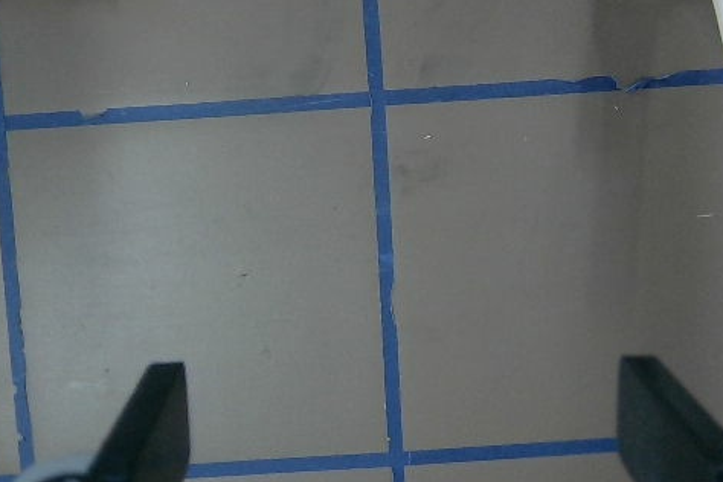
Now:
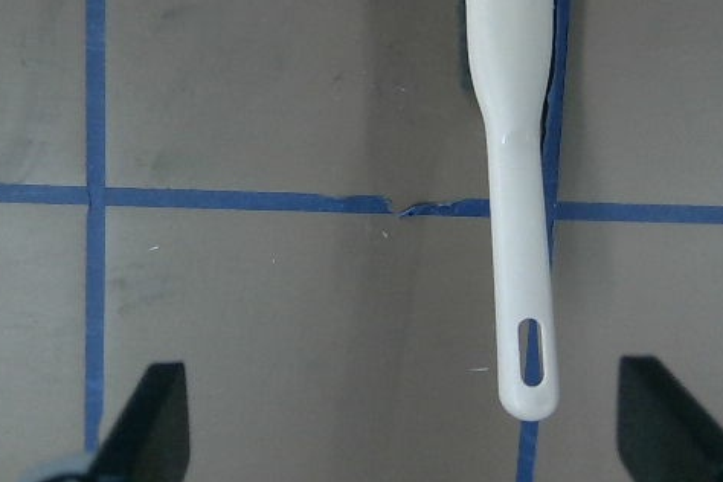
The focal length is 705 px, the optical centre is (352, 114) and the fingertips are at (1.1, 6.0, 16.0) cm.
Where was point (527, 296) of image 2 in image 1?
out of view
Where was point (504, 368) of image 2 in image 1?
out of view
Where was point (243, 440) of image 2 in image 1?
[512, 294]
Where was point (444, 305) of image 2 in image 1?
[671, 162]
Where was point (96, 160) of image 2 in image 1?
[375, 69]
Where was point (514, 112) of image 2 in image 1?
out of view
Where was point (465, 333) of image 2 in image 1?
[692, 183]
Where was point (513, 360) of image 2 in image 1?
out of view
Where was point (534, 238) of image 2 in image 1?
out of view
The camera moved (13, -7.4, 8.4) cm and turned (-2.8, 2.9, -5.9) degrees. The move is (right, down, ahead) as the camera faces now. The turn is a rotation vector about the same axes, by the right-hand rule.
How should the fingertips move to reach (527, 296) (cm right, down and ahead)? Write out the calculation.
Same point in image 1: out of view, so can't triangulate
Depth by eye ≈ 30.2 cm
Right of the camera = (x − centre x) × depth ÷ focal length = (527 − 352) × 30.2 ÷ 705 = 7.5 cm
Down from the camera = (y − centre y) × depth ÷ focal length = (296 − 114) × 30.2 ÷ 705 = 7.8 cm
From the fingertips = (right, down, depth) − fingertips = (7.5, 7.8, 30.2) − (1.1, 6.0, 16.0) = (6.4, 1.8, 14.2) cm
Between the fingers? no
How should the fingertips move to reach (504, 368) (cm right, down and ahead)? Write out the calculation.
Same point in image 1: out of view, so can't triangulate
Depth by eye ≈ 30.2 cm
Right of the camera = (x − centre x) × depth ÷ focal length = (504 − 352) × 30.2 ÷ 705 = 6.5 cm
Down from the camera = (y − centre y) × depth ÷ focal length = (368 − 114) × 30.2 ÷ 705 = 10.9 cm
From the fingertips = (right, down, depth) − fingertips = (6.5, 10.9, 30.2) − (1.1, 6.0, 16.0) = (5.4, 4.9, 14.2) cm
Between the fingers? no
